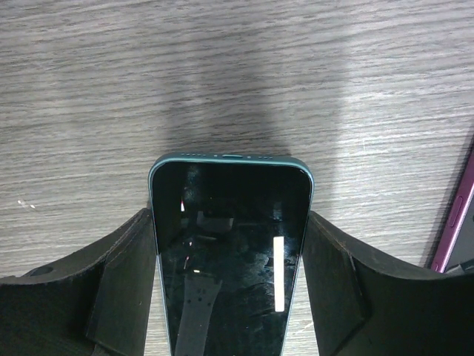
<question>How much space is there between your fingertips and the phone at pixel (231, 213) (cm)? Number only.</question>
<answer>1.8</answer>
